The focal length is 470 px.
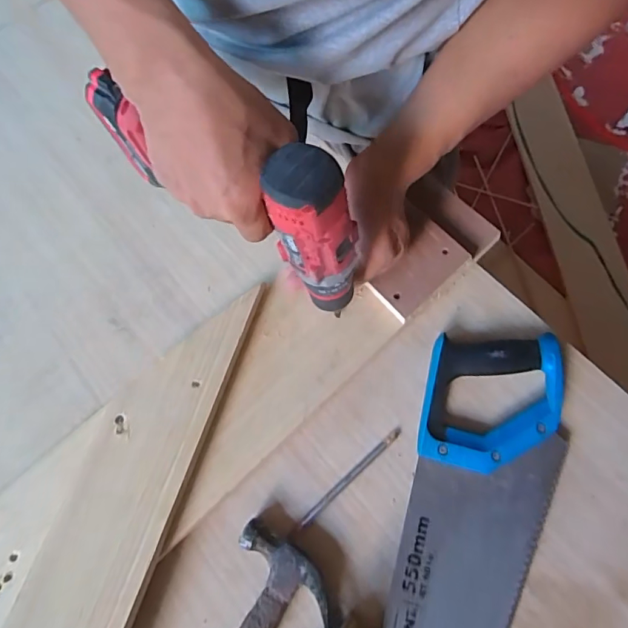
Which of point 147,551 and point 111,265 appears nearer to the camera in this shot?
point 147,551

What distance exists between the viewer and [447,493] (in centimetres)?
44.5

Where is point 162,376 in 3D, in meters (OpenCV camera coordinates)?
(-0.149, 0.060, 0.489)

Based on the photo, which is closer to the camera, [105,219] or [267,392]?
[267,392]

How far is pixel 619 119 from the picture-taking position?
4.678ft

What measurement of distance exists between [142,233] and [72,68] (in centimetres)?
30.2

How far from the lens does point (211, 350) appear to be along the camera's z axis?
19.28 inches

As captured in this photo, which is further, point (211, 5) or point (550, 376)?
point (550, 376)

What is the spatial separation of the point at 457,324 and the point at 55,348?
1.463 ft

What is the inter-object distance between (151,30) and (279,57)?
0.124 m

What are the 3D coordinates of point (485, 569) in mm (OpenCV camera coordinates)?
(152, 223, 428)

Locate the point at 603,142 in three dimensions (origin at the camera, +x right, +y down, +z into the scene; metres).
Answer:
(0.927, -0.548, 1.418)

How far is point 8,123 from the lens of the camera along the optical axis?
2.226 ft

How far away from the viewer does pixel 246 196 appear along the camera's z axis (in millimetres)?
310

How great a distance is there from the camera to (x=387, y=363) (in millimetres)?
505

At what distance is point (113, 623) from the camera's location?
0.420m

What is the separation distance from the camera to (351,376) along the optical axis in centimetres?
48.6

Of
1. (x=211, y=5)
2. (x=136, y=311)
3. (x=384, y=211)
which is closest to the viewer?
(x=211, y=5)

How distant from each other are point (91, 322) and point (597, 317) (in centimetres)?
116.7

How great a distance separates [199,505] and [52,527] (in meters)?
0.125

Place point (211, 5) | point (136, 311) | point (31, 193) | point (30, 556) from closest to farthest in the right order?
point (211, 5)
point (30, 556)
point (136, 311)
point (31, 193)

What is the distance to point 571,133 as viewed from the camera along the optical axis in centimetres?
141.9

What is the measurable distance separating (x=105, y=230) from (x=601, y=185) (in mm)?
1399
